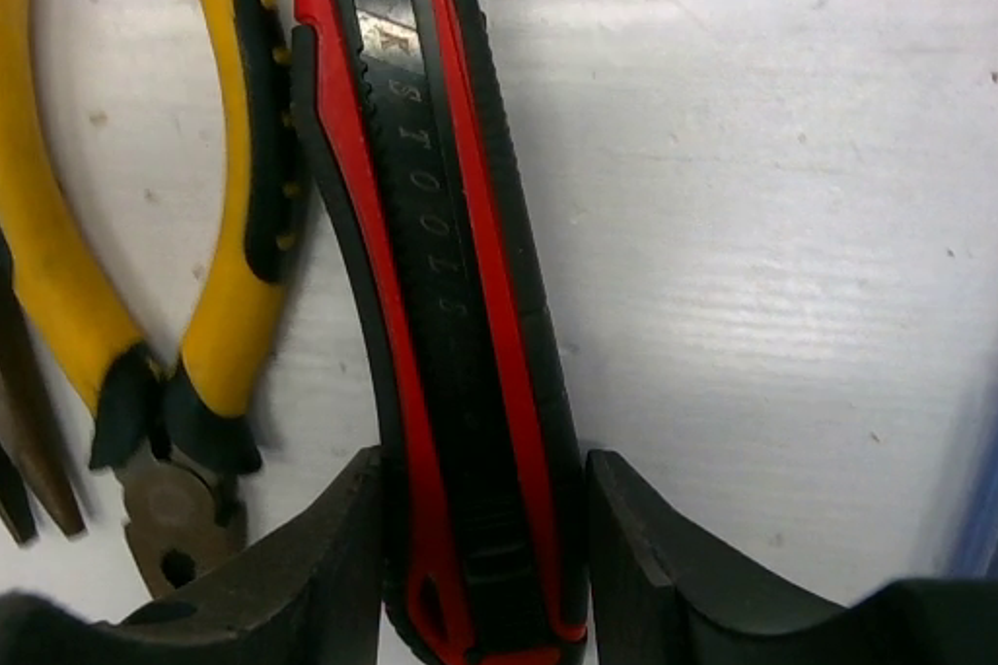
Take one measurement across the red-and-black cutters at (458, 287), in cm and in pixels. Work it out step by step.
Actual size ≈ 3.0 cm
Edges: (356, 306), (540, 272)
Size in pixels = √((540 - 356)² + (306 - 272)²) = 187 px
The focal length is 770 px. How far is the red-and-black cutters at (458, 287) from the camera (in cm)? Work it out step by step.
Depth = focal length × actual size / size in pixels = 770 × 3.0 / 187 = 12.4 cm
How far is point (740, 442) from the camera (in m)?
0.147
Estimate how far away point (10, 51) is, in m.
0.123
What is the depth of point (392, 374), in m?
0.124
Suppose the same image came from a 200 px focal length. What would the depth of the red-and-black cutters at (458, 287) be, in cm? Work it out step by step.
Depth = focal length × actual size / size in pixels = 200 × 3.0 / 187 = 3.2 cm
